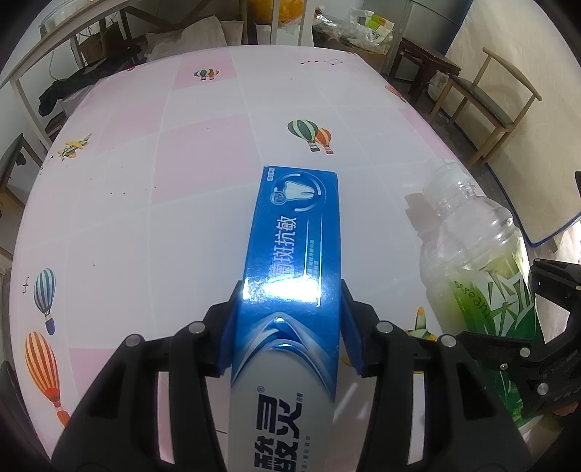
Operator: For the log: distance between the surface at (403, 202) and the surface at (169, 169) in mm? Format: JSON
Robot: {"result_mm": 200}
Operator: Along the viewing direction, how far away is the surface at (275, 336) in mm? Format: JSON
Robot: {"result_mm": 83}
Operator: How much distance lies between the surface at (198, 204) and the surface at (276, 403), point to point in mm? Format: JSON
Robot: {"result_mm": 135}
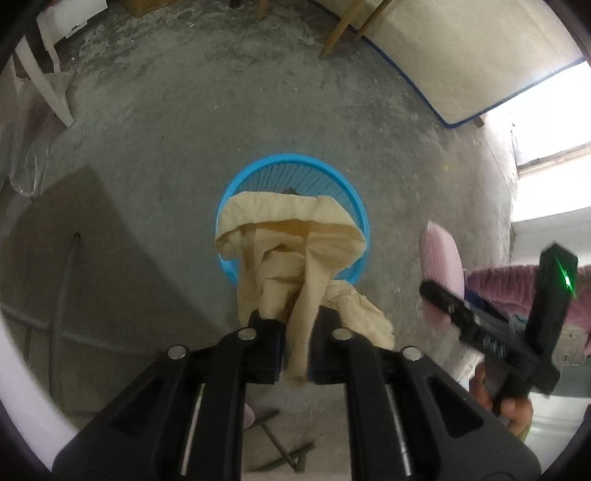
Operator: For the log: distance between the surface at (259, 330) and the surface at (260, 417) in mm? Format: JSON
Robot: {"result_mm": 610}
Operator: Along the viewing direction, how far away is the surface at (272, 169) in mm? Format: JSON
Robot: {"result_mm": 352}
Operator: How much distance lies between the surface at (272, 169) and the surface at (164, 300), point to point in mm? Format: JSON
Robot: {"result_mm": 380}
